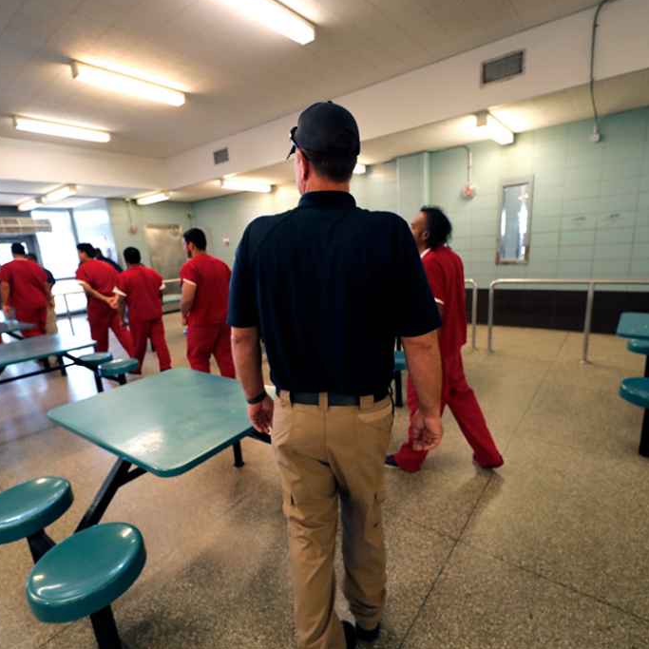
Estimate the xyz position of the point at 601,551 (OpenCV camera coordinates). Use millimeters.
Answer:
(1224, 1006, 1563)

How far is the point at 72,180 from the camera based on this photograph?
6368 mm

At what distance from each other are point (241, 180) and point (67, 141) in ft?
9.29

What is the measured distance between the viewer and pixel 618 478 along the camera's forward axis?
203 centimetres

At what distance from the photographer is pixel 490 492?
200 centimetres

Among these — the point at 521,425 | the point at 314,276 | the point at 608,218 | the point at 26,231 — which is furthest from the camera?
the point at 26,231

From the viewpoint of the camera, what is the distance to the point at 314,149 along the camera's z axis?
0.95 metres

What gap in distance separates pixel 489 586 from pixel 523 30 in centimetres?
472

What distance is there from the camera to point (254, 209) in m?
8.61

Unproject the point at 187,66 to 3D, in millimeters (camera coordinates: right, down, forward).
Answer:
(-1483, -2790, 3982)

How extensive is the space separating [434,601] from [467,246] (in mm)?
5386

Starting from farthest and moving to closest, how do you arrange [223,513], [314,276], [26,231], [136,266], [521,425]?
[26,231], [136,266], [521,425], [223,513], [314,276]

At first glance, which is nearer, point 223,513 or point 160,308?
point 223,513

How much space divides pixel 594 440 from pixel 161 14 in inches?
187

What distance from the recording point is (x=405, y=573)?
1525 mm

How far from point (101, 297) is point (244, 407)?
3637mm

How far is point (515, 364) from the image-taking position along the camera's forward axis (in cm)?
401

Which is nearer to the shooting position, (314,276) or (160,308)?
(314,276)

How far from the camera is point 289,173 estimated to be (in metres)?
6.80

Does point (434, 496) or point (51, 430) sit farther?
point (51, 430)

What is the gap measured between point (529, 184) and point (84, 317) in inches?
416

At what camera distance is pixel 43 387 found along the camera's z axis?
4295 mm

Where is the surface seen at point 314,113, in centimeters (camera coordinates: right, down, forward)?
(-3, -54, 94)
